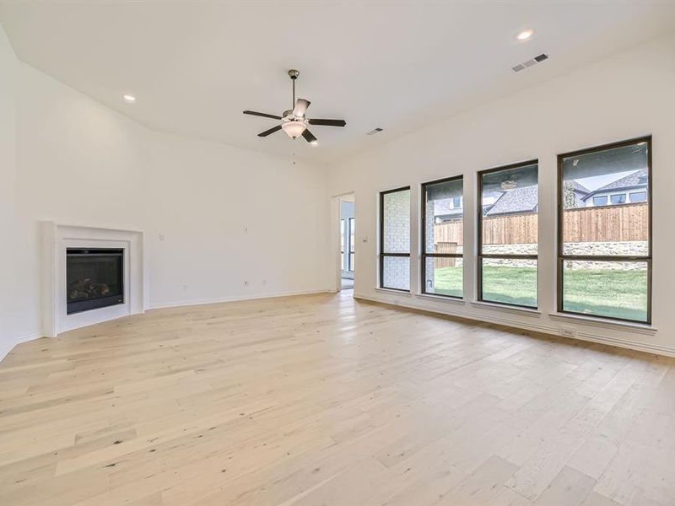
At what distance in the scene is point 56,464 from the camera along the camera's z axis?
5.14 ft

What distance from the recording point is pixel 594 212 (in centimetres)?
402

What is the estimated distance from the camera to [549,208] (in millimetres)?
4316

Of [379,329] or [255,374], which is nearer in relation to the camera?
[255,374]

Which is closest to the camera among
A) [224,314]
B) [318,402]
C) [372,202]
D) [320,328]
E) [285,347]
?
[318,402]

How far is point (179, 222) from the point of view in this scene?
19.6 ft

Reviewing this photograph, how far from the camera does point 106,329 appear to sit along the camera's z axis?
4.22 m

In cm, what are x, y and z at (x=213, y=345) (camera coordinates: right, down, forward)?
(-144, 107, 360)

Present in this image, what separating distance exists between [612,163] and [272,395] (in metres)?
4.61

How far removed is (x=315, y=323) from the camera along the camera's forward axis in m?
4.74

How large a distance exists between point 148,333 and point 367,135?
16.3ft

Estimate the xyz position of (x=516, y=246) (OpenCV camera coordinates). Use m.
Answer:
(2.59, -0.09, 4.72)

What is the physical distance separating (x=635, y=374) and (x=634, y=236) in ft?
5.50

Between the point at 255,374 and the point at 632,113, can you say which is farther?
the point at 632,113

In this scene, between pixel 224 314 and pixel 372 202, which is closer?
pixel 224 314

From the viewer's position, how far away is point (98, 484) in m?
1.43

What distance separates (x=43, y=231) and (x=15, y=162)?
851mm

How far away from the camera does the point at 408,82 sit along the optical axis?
4.16 m

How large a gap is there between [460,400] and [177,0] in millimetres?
4044

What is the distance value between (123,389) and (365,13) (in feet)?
12.7

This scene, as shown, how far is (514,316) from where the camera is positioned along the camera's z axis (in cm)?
465

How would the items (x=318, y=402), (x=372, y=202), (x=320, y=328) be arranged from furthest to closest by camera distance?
(x=372, y=202), (x=320, y=328), (x=318, y=402)

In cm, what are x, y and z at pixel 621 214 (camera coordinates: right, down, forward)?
(330, -45, 384)
